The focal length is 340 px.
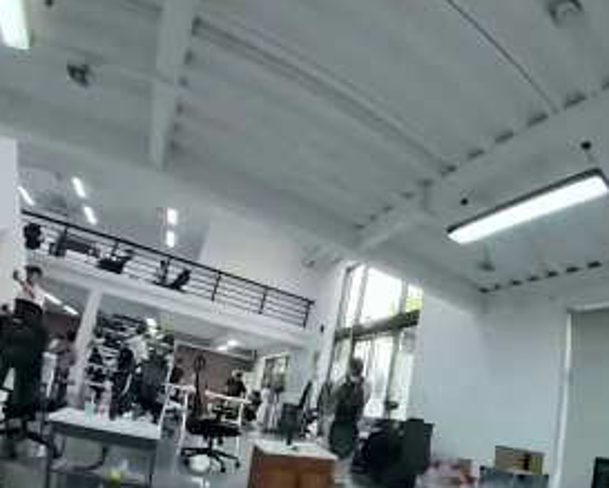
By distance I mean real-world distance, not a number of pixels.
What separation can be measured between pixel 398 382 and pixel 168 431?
12.413 ft

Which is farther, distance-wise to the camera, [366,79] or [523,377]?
[523,377]

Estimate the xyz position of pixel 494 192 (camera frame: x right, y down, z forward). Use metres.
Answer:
(1.422, -0.466, 2.410)

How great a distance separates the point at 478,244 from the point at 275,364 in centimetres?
441.6

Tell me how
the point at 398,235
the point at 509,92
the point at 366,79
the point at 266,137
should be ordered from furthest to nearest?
1. the point at 398,235
2. the point at 266,137
3. the point at 366,79
4. the point at 509,92

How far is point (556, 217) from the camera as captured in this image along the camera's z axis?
2365 millimetres

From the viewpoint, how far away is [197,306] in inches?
246.32

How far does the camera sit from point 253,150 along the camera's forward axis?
2.801 meters

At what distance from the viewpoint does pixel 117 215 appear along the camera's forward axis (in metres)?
6.951

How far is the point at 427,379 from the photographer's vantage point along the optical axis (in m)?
4.354

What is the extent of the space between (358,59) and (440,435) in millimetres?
4225

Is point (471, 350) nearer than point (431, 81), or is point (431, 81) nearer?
point (431, 81)

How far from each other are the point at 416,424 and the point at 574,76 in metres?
3.667

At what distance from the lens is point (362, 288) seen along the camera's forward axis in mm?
7085

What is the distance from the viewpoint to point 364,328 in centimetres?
648.3

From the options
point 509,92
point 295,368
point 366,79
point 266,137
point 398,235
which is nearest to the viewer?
point 509,92

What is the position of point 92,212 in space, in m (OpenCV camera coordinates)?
(-4.373, -0.824, 6.975)

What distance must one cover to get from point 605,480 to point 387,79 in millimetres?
3142

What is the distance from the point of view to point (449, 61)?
1676 mm

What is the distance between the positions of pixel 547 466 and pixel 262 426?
15.347 feet

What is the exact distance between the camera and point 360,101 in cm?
212.0

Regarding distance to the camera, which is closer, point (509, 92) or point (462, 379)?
point (509, 92)

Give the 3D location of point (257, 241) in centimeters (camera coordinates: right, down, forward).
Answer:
(-87.5, -5.2, 658.5)
